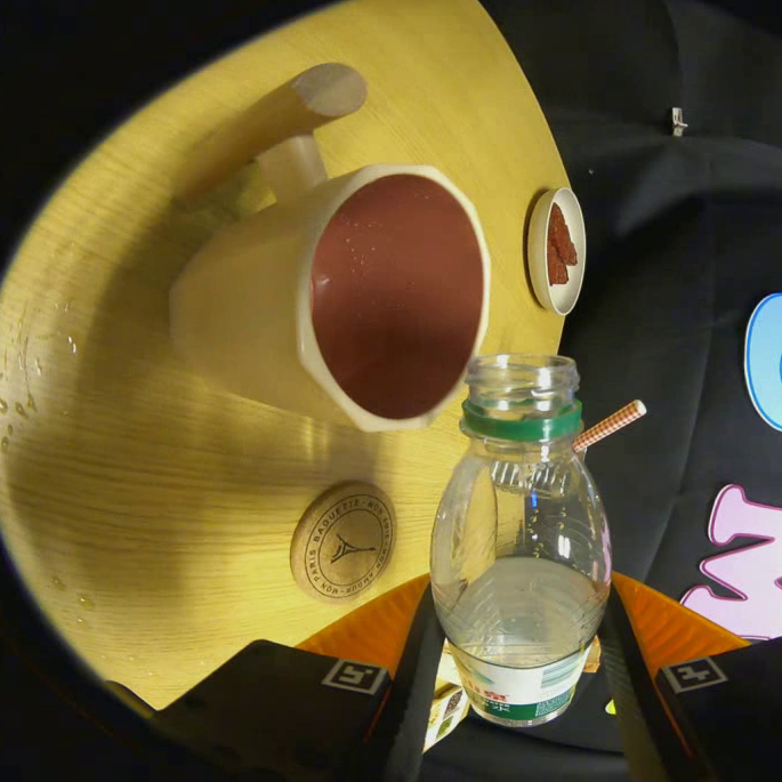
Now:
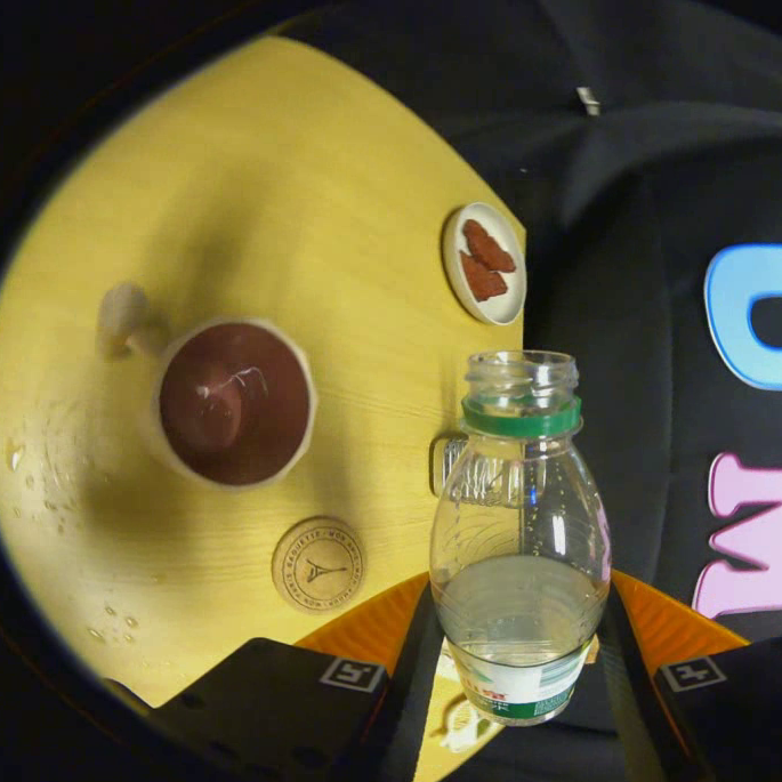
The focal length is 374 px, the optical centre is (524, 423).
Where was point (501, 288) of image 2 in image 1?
[563, 278]
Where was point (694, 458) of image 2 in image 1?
[703, 484]
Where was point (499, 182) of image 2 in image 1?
[574, 176]
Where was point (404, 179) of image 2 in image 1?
[513, 147]
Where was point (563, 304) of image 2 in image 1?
[612, 308]
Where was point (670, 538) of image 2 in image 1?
[664, 557]
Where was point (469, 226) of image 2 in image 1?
[554, 209]
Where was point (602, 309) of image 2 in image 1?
[646, 324]
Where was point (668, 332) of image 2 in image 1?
[705, 359]
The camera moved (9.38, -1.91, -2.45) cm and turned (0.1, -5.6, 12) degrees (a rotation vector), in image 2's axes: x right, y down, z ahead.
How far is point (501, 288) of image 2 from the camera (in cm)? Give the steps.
Same point in image 1: (563, 278)
Lens distortion: too large to triangulate
Estimated depth ≈ 54.4 cm
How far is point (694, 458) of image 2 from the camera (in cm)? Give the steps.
Same point in image 1: (703, 484)
Lens distortion: too large to triangulate
Estimated depth ≈ 55.3 cm
